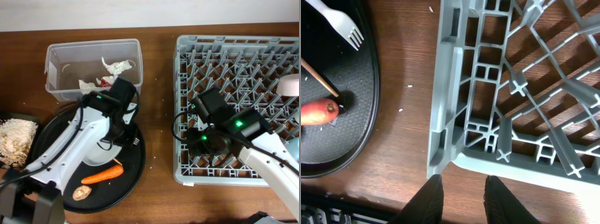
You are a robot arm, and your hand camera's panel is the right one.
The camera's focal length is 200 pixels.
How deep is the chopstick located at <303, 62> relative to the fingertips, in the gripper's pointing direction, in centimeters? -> 20.7
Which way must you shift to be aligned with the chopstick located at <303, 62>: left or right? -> left
